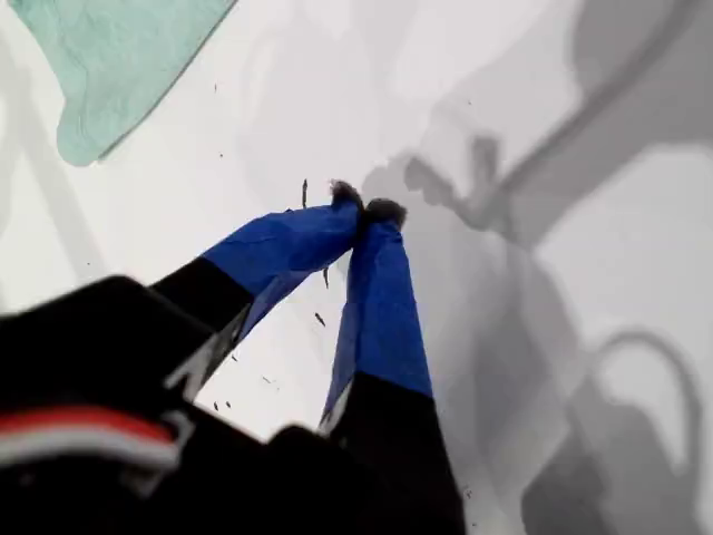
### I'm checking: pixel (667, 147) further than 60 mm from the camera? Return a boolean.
true

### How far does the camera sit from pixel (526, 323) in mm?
~137 mm

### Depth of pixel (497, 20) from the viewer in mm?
~126 mm

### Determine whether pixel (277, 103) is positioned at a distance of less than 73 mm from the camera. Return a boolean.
false

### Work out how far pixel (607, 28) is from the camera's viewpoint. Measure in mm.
~113 mm

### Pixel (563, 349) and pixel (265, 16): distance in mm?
~128 mm

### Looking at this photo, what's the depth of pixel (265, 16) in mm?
~167 mm

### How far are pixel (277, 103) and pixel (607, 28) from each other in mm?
~95 mm

